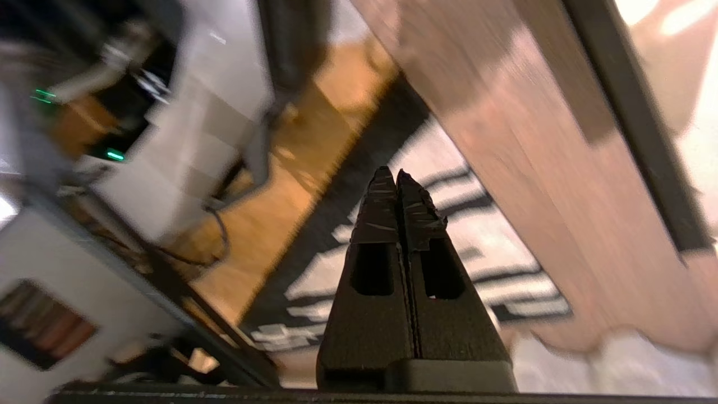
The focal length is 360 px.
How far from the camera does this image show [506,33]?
1.505 feet

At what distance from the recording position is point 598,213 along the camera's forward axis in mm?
575

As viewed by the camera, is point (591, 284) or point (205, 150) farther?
point (591, 284)

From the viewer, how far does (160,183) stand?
47.6cm

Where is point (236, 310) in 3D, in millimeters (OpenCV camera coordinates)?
(-442, 373, 1280)

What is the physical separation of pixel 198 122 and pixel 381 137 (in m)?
0.32

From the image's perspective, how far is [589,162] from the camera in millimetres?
529

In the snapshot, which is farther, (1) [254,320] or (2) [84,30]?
(1) [254,320]

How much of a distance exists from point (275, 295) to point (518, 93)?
0.89m

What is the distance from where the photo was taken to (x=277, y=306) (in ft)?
3.75

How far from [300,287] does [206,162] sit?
0.65m

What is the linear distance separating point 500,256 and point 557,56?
0.38 m

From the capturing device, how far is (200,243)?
3.524 feet

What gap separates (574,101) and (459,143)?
167mm

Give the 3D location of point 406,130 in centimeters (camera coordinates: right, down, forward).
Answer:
(7.5, -12.3, 60.2)

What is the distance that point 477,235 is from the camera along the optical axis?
0.69 m

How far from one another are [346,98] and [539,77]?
0.29 meters

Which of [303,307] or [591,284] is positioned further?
[303,307]

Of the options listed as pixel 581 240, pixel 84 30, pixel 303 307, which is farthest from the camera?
pixel 303 307

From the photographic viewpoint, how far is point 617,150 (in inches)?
19.85

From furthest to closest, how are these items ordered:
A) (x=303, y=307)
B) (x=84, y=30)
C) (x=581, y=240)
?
(x=303, y=307)
(x=581, y=240)
(x=84, y=30)

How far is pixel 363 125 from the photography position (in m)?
0.63

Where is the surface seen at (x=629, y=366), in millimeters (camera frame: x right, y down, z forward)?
(518, 311, 695)
